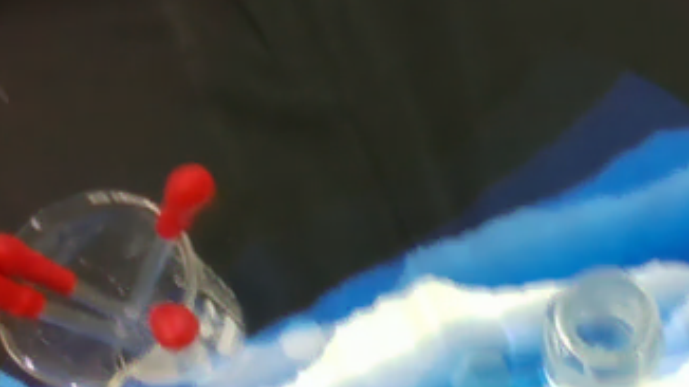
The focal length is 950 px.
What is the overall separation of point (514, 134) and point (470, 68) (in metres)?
0.034

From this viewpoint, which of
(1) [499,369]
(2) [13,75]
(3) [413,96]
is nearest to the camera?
(1) [499,369]

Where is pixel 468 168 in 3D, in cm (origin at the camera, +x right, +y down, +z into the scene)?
(5.1, -1.1, 39.6)

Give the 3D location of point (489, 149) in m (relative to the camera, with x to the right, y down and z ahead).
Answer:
(0.060, -0.019, 0.395)

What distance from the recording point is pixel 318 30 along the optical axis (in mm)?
419

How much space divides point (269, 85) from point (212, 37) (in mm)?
34

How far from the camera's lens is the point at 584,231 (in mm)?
382

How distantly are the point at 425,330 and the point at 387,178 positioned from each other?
0.216 ft

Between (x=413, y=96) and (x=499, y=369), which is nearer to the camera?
(x=499, y=369)

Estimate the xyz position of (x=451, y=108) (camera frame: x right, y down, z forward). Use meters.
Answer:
(0.045, -0.036, 0.401)

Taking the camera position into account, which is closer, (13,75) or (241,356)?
(241,356)

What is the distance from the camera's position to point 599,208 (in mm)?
382

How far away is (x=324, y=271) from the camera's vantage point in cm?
40.2

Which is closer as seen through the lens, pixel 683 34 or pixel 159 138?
pixel 683 34

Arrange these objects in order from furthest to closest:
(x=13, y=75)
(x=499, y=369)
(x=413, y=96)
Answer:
(x=13, y=75) → (x=413, y=96) → (x=499, y=369)

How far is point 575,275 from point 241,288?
0.140m

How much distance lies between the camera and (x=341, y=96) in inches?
16.24

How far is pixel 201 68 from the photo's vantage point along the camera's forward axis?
42.7cm

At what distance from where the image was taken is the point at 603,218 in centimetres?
38.1

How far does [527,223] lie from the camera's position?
388 millimetres

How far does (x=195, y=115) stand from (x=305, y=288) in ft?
0.294

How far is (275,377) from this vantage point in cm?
40.0

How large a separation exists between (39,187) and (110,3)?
8.6 centimetres
